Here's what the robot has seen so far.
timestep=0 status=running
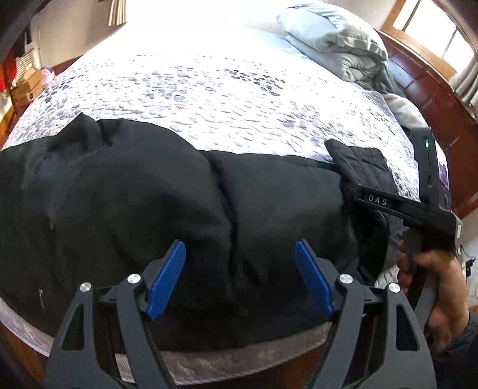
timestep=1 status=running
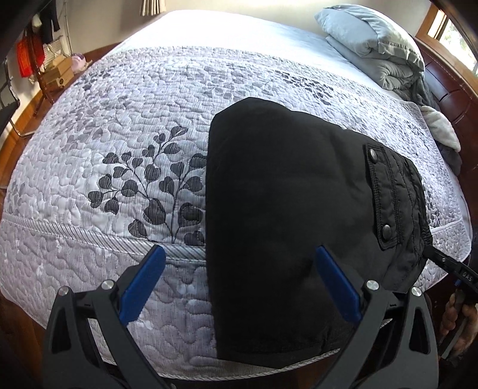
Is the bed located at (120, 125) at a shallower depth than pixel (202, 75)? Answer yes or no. yes
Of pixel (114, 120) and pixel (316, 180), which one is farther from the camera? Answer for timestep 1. Probably pixel (114, 120).
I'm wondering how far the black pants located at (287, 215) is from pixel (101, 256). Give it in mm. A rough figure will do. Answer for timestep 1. Around 192 millimetres.
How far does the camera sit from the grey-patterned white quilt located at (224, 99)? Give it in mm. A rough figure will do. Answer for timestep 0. It's 325 millimetres away.
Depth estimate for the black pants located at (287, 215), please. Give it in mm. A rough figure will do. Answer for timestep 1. About 123 millimetres from the camera.
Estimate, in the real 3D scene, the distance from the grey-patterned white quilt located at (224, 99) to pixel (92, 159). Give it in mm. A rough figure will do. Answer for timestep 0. They're about 271 millimetres apart.
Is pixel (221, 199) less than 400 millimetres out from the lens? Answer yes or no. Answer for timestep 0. yes
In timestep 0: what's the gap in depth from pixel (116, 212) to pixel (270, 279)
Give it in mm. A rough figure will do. Roughly 23 millimetres.
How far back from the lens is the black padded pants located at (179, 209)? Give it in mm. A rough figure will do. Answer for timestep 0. Around 137 millimetres.
